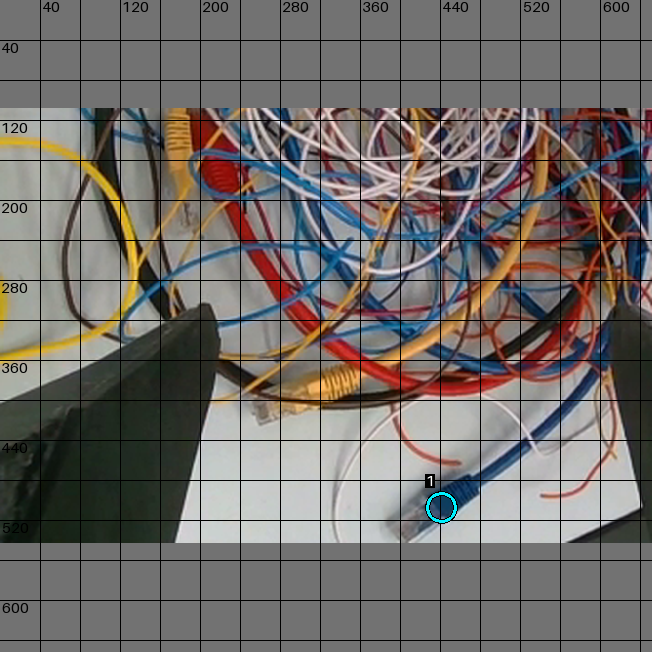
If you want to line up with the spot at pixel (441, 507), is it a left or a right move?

right

